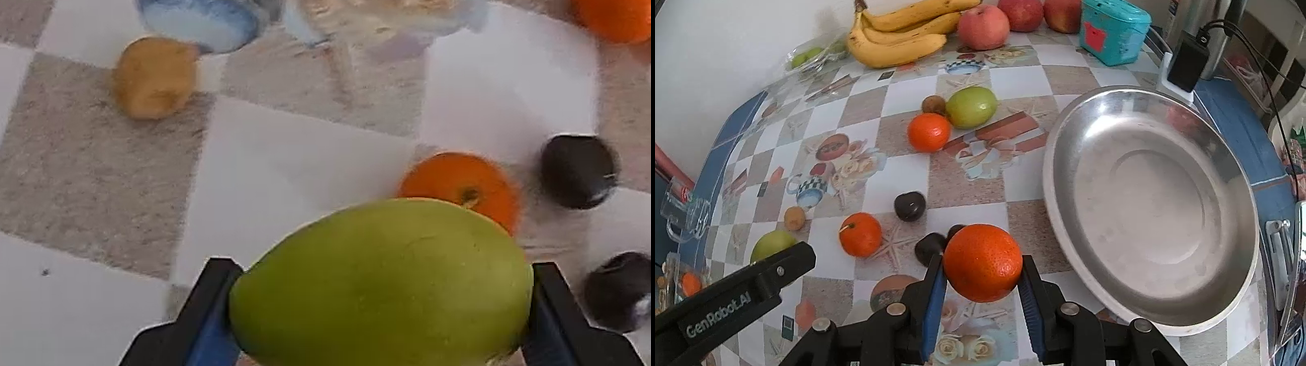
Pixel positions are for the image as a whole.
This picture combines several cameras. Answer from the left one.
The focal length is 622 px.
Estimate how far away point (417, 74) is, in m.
0.210
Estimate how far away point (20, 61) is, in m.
0.183
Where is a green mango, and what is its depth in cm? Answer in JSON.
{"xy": [381, 301], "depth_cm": 9.1}
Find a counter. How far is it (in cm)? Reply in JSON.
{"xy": [60, 125], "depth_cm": 18.0}
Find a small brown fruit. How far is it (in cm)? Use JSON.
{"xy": [156, 78], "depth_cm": 17.1}
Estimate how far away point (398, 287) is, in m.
0.092
